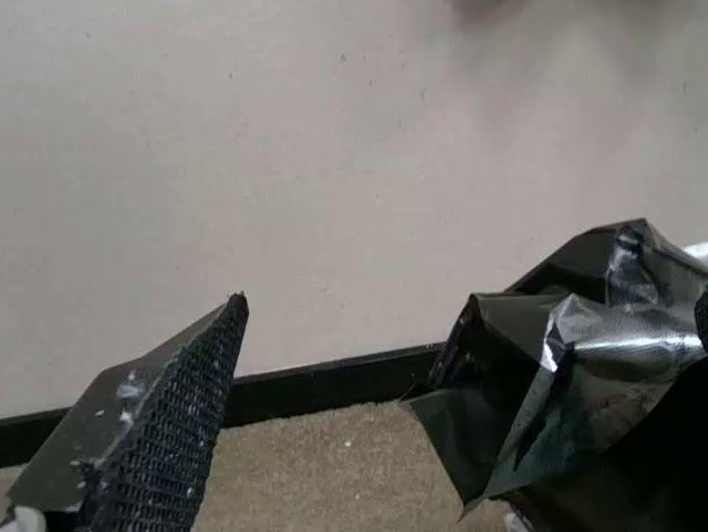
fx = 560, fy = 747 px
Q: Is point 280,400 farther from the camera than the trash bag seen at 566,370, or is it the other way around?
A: The more distant is point 280,400.
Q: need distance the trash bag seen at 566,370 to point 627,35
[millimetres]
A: Best guess: 430 millimetres.
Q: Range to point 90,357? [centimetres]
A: Roughly 68.9 centimetres from the viewpoint.
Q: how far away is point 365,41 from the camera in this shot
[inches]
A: It's 21.8 inches away.
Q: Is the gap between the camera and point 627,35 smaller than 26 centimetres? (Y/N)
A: N
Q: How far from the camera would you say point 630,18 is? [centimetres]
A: I'd say 53.8 centimetres.
